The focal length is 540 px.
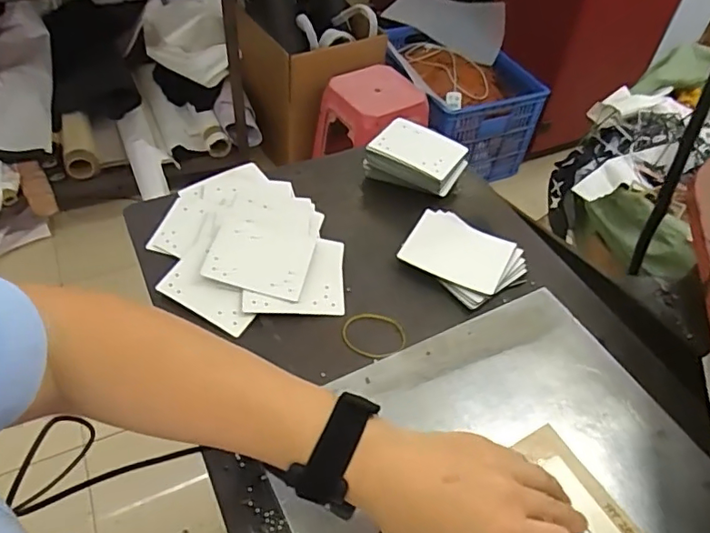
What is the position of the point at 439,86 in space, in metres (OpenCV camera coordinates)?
(0.347, -0.736, 2.218)

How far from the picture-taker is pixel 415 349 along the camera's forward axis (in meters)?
0.490

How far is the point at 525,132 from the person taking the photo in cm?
220.3

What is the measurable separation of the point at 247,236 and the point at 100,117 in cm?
158.2

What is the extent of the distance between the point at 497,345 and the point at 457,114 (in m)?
1.660

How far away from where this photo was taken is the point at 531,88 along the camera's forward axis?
2014mm

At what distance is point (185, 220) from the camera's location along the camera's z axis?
599 millimetres

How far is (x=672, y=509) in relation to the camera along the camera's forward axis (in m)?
0.414

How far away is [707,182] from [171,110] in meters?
1.838

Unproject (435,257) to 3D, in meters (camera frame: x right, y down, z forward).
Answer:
(0.087, -0.009, 0.586)

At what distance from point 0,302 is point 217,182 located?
374 millimetres

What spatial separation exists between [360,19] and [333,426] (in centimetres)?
189.0

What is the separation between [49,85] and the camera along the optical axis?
6.068ft

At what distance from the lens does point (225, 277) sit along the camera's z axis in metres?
0.542

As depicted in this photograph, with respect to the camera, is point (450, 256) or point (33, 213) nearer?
point (450, 256)

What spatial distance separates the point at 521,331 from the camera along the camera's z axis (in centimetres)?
51.0

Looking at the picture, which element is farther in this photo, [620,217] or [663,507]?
[620,217]

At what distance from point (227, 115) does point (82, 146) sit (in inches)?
19.43

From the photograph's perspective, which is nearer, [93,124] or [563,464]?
[563,464]

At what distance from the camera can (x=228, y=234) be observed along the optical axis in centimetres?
57.8

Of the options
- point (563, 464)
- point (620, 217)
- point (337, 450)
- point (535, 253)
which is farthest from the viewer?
point (620, 217)

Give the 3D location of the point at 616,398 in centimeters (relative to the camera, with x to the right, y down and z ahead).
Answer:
(22.8, 11.5, 47.1)

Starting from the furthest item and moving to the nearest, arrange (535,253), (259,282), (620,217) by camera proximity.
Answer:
(620,217) > (535,253) > (259,282)
